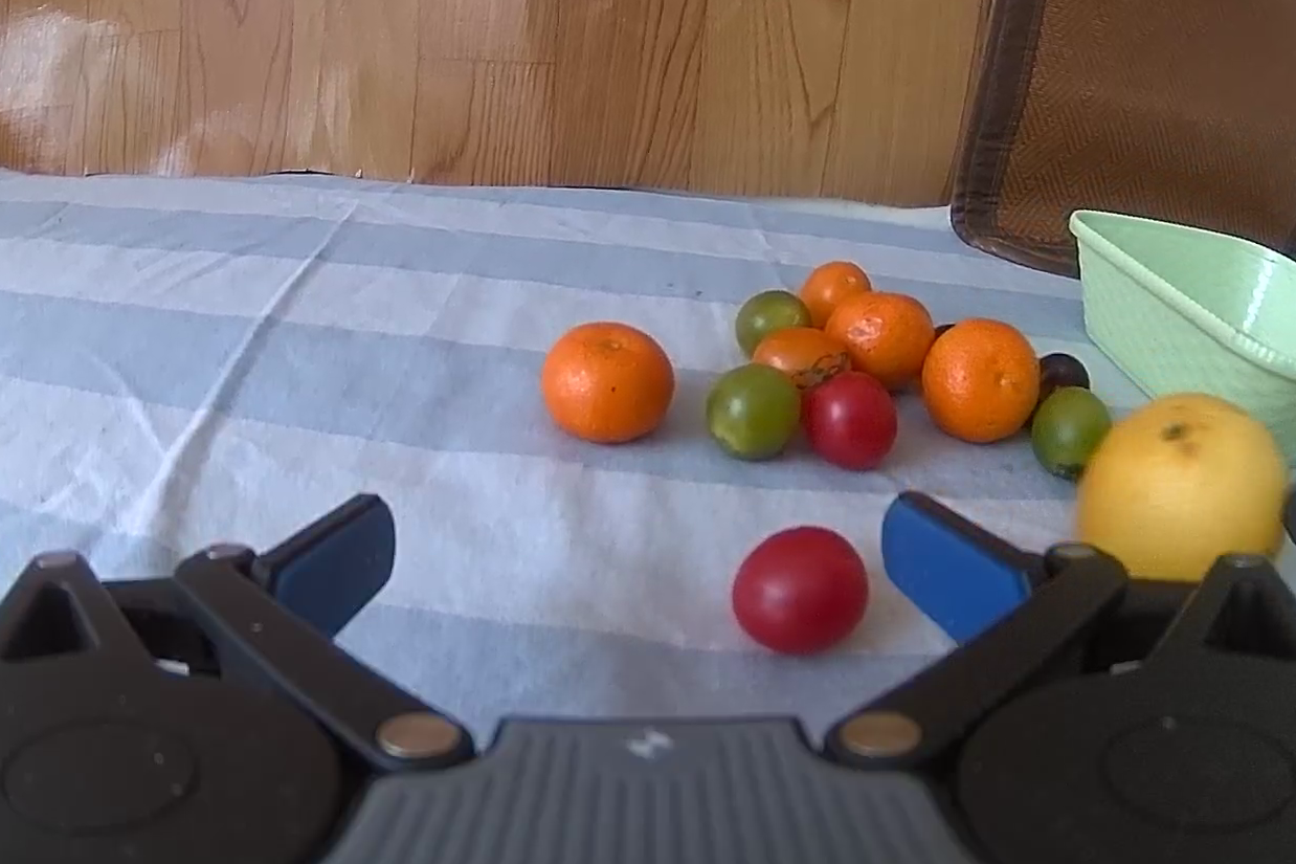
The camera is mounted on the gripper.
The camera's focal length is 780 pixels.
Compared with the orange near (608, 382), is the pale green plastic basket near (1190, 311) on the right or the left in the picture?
Right
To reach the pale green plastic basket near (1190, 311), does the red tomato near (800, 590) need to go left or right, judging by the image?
Right
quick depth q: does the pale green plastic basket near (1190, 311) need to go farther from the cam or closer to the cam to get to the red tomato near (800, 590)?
Closer
